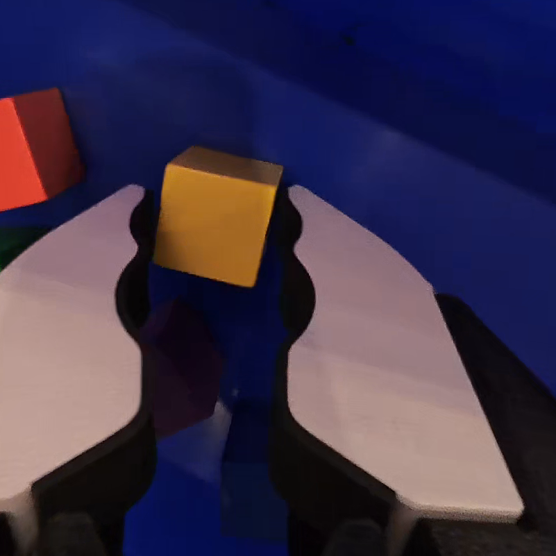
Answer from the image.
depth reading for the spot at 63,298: 8.9 cm
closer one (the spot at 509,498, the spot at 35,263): the spot at 509,498
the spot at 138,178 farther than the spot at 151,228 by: 3.1 cm
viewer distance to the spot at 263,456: 15.4 cm
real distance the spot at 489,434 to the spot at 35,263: 7.5 cm
